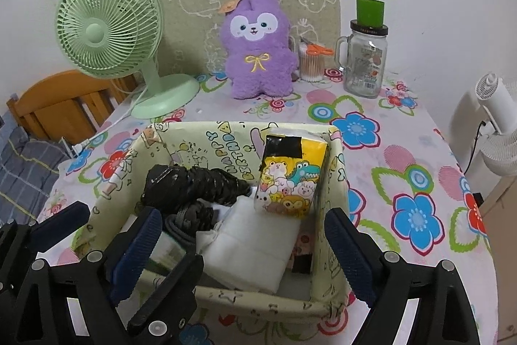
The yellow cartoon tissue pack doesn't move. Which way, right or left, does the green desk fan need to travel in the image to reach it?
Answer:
Right.
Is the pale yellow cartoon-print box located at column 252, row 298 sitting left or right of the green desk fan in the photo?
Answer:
Right.
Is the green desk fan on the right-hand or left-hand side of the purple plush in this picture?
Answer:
Left.
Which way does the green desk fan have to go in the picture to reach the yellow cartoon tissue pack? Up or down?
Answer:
Down.
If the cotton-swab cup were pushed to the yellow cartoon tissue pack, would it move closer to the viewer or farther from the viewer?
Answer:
Closer.
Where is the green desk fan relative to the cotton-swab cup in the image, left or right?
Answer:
Left.
